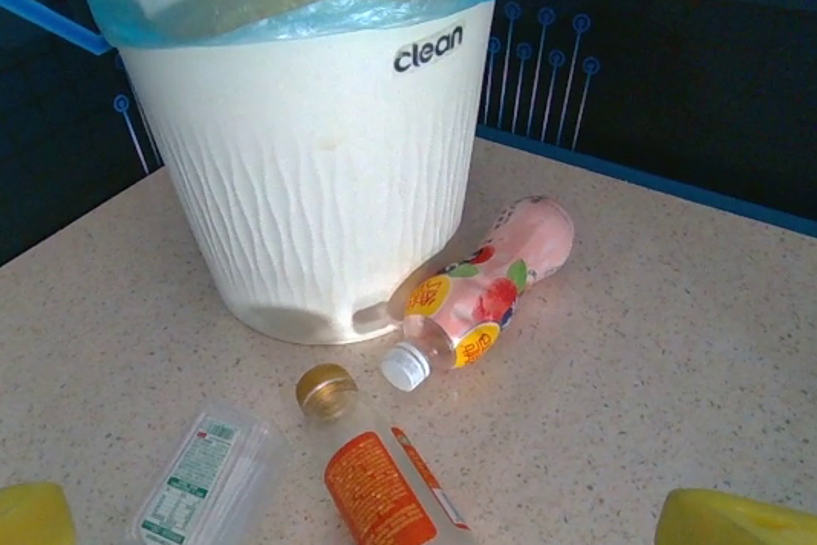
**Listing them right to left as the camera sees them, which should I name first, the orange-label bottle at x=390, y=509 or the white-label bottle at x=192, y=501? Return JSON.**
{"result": "the orange-label bottle"}

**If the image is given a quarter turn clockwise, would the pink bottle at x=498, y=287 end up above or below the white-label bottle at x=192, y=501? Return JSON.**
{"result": "below"}

